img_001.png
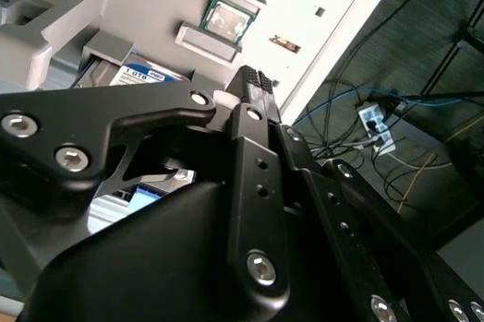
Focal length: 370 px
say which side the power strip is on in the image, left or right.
right

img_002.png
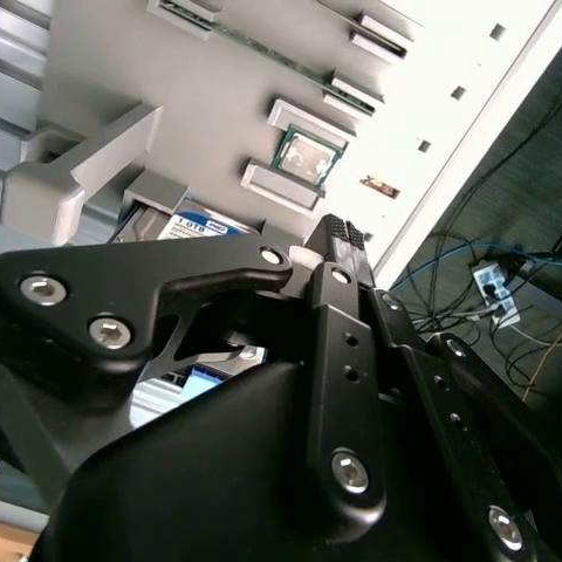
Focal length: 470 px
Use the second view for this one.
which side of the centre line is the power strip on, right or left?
right

